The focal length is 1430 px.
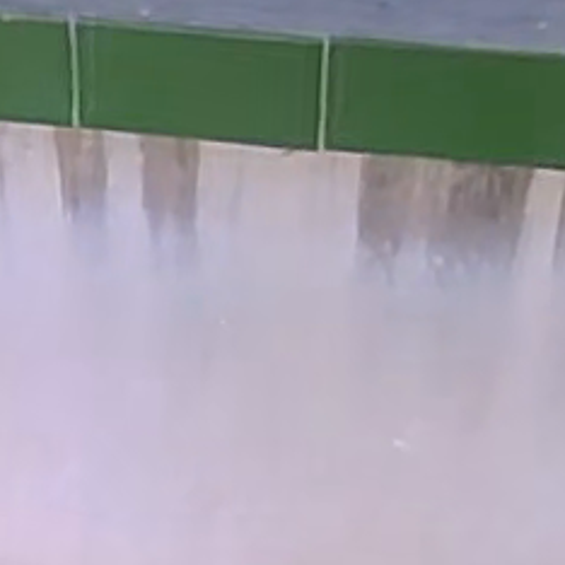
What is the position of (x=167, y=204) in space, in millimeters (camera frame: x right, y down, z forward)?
(-80, -55, 989)

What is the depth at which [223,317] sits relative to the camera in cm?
105.5

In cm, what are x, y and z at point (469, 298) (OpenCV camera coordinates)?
(13.1, 1.1, 101.3)

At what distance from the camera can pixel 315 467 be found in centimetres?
114.6

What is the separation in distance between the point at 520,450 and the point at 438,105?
0.358m

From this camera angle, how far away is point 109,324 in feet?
3.547

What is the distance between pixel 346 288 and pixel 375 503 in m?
0.227

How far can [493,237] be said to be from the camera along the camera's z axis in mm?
975

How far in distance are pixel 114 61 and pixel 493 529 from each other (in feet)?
1.767

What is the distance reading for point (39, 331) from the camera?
1104mm

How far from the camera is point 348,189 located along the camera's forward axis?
0.964 meters

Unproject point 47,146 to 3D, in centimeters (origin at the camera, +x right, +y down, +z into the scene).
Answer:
(-16.2, -9.4, 97.5)

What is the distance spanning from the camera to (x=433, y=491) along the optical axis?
1.144 meters

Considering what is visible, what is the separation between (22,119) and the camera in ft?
3.095

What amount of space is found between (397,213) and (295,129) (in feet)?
0.445

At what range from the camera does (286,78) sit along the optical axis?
84.7cm
